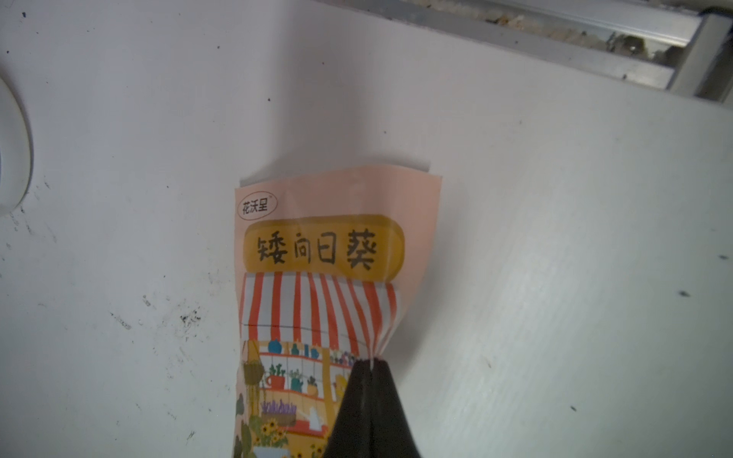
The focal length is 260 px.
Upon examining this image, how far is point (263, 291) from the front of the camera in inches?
4.85

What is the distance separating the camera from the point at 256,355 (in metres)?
0.119

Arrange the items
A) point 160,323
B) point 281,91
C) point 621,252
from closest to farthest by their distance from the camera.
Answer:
point 621,252 < point 281,91 < point 160,323

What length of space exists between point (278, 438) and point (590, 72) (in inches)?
7.28

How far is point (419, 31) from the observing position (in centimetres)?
11.1

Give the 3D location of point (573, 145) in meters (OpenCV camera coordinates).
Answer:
(0.082, -0.030, 0.101)

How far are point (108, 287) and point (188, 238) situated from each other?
87 millimetres

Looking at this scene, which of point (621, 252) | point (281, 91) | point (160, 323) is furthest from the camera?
point (160, 323)

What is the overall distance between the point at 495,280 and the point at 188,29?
0.202 metres

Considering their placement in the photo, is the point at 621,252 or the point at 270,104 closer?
the point at 621,252

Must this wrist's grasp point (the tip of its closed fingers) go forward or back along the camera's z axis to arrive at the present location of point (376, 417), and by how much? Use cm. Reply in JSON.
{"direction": "back", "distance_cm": 2.8}

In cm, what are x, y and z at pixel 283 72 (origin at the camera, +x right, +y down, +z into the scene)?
(-4.1, -7.2, 12.8)

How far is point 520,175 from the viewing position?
0.352 ft

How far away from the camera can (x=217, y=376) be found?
16.7 cm

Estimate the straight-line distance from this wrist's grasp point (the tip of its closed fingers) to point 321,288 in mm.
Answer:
38

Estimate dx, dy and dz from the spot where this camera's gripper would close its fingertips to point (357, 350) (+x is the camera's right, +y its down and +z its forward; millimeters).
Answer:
(-4, -4, 10)

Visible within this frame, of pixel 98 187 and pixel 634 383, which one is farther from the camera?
pixel 98 187

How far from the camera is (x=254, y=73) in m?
0.132

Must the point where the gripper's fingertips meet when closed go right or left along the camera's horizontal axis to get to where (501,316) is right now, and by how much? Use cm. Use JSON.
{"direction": "right", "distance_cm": 6.0}

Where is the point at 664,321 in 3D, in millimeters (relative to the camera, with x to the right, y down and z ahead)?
(116, 34, 100)

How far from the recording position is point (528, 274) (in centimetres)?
11.1

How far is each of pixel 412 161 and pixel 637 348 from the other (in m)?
0.116

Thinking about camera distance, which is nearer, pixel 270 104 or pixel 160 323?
pixel 270 104

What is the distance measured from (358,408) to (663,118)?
140mm

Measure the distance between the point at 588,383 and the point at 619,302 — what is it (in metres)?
0.035

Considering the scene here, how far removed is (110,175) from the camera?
17.2 cm

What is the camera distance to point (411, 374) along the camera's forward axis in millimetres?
130
